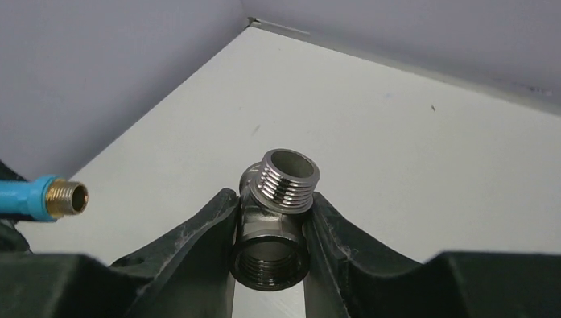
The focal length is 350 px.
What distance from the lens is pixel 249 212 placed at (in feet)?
0.39

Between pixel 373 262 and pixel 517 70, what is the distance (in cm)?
64.4

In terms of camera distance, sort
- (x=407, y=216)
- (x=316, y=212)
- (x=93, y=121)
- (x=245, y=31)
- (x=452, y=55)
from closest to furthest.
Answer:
(x=316, y=212), (x=407, y=216), (x=452, y=55), (x=93, y=121), (x=245, y=31)

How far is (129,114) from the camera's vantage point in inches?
31.24

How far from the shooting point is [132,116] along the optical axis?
2.617ft

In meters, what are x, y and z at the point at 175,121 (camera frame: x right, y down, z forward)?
(-0.225, -0.081, 0.741)

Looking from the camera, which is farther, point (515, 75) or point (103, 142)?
point (103, 142)

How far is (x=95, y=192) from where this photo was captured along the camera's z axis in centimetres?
66.6

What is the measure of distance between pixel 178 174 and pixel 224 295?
56.1 cm

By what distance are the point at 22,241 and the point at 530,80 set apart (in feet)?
2.29

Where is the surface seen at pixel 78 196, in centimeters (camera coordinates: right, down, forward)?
(-13.7, 2.6, 23.2)

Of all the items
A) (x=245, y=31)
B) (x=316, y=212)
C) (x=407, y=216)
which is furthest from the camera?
(x=245, y=31)

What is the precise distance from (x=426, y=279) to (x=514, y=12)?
622 millimetres

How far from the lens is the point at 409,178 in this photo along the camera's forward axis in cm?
54.4

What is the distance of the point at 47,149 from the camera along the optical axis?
0.68 meters

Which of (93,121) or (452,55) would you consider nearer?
(452,55)

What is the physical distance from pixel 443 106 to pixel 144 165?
1.870 feet

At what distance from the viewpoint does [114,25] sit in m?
0.69

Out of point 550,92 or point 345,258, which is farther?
point 550,92

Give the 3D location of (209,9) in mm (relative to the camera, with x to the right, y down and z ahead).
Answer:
(-177, -373, 853)

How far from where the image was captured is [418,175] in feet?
1.78

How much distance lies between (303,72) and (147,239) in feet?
1.49

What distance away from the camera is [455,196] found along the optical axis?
1.675ft
